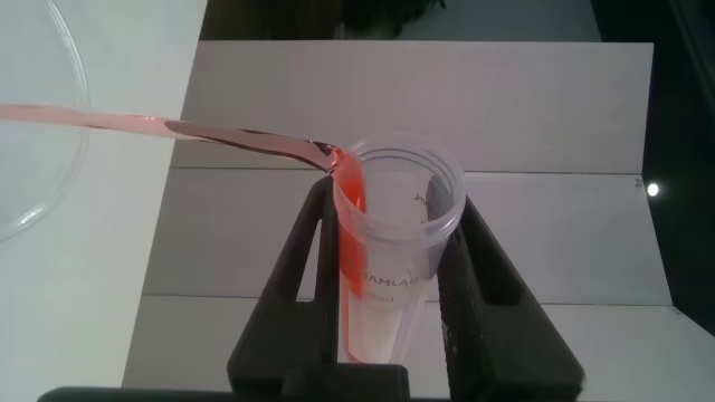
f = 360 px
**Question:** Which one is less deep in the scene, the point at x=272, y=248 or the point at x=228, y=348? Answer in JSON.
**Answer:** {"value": "point at x=228, y=348"}

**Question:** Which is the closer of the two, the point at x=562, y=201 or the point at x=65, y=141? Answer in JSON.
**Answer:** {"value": "point at x=65, y=141"}

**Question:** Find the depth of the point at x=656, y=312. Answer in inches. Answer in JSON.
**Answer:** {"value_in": 41.3}

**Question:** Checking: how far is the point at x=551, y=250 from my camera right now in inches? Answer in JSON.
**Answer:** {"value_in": 43.7}

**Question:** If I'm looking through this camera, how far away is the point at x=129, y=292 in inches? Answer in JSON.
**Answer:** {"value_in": 12.0}

